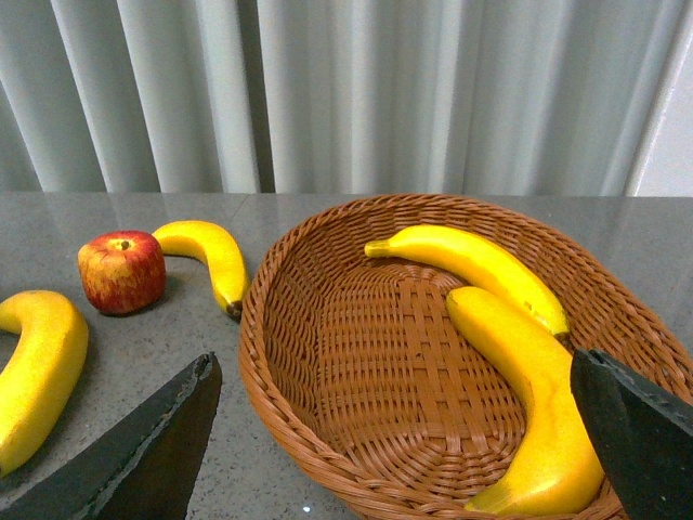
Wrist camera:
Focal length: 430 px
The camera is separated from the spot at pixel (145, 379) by 31.1 centimetres.
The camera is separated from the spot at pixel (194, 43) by 58.2 centimetres.
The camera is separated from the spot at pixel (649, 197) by 61.6 centimetres.
